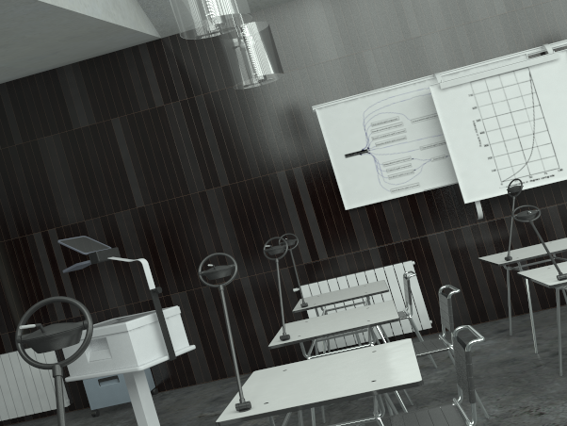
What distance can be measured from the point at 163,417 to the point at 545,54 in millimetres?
4569

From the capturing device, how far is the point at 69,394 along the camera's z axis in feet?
26.2

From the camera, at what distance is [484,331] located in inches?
283

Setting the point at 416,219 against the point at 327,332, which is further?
the point at 416,219

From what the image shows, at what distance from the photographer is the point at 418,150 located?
7611mm

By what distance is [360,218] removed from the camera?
769cm

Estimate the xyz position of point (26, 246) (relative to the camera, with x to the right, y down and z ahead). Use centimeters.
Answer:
(-250, 33, 799)

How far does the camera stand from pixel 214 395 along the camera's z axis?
279 inches

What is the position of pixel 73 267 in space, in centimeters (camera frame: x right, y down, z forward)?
(-127, 33, 501)

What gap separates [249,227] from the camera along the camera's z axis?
7785mm

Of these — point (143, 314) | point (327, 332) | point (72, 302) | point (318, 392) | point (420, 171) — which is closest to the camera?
point (72, 302)

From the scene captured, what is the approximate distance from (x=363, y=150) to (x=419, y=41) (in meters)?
1.10

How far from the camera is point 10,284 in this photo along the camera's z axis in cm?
801

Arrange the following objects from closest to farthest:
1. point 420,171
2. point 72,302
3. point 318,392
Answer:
point 72,302
point 318,392
point 420,171

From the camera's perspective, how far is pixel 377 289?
606cm

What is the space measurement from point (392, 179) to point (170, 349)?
3402mm

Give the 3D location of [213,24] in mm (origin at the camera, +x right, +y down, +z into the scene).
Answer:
(-346, -927, 4101)

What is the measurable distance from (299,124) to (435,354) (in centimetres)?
247

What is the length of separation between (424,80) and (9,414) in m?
5.04

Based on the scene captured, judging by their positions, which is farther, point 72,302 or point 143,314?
point 143,314

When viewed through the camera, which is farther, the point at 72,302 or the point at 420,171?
the point at 420,171

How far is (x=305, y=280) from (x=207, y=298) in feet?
3.08

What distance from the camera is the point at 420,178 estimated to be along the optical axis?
761 centimetres
